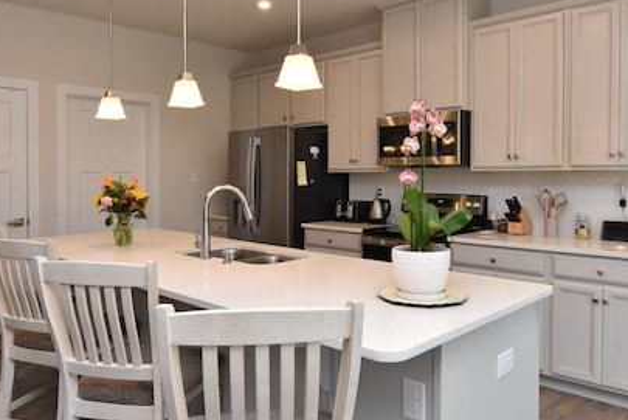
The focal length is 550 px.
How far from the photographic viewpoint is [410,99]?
13.4 feet

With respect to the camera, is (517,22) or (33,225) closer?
(517,22)

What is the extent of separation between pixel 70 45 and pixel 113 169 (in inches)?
44.1

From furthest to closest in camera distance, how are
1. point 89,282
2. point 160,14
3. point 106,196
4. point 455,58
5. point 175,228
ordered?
1. point 175,228
2. point 160,14
3. point 455,58
4. point 106,196
5. point 89,282

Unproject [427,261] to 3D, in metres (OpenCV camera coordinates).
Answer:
(0.35, 0.16, 1.72)

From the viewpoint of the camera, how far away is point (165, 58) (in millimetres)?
5175

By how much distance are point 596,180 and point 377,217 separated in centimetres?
172

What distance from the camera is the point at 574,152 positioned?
3.36 metres

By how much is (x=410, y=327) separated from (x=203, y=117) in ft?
14.6

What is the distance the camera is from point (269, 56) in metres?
5.72

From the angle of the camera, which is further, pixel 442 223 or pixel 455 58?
pixel 455 58

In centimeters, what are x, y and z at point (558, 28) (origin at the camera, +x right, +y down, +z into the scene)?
(152, -113, 335)

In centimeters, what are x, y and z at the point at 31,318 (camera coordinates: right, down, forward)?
(-115, 44, 225)

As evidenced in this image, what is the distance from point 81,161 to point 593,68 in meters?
4.01

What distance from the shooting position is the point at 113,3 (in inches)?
166

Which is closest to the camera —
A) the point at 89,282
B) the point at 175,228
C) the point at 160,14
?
the point at 89,282

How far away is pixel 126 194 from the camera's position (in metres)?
3.11

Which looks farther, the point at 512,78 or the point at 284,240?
the point at 284,240

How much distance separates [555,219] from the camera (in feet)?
12.1

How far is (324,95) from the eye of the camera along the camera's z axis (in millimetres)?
4763

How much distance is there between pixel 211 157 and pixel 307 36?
1564 mm

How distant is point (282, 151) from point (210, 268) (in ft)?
7.81

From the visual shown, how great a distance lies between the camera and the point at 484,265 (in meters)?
3.49
